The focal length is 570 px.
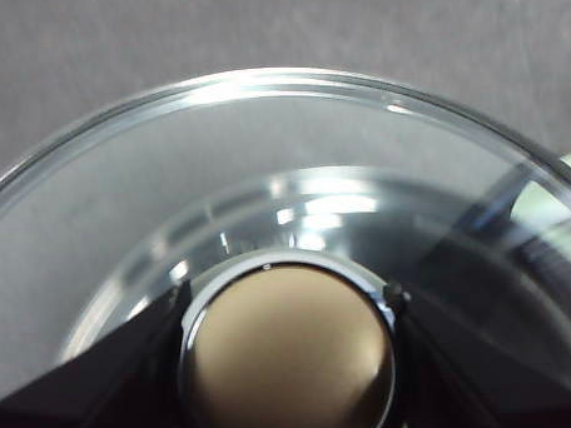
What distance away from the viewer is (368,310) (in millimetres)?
105

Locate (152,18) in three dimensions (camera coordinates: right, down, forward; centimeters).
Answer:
(-12.9, -18.9, 54.1)

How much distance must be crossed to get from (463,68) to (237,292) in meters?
0.447

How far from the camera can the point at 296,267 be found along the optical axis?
0.109 meters

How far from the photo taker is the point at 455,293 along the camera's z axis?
167 mm

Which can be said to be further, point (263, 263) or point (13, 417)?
point (263, 263)

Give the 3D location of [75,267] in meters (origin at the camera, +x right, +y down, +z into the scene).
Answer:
(-0.060, 0.015, 0.166)

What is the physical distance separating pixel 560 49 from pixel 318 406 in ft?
1.652

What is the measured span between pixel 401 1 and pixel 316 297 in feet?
1.646

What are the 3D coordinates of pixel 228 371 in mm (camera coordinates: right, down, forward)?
(-10, 28, 102)

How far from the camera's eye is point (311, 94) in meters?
0.174

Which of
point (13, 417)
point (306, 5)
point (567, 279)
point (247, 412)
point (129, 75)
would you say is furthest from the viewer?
point (306, 5)

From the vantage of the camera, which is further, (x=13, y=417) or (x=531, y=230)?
(x=531, y=230)

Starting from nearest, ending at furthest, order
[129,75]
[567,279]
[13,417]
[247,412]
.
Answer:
[13,417]
[247,412]
[567,279]
[129,75]

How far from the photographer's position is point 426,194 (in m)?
0.171

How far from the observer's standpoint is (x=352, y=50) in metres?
0.510

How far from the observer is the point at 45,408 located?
79mm

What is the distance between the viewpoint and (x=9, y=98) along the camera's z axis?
49.3 cm

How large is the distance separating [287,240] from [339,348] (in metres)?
0.074

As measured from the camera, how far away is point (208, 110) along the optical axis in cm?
17.3

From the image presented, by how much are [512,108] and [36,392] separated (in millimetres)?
461

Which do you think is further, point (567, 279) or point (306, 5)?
point (306, 5)
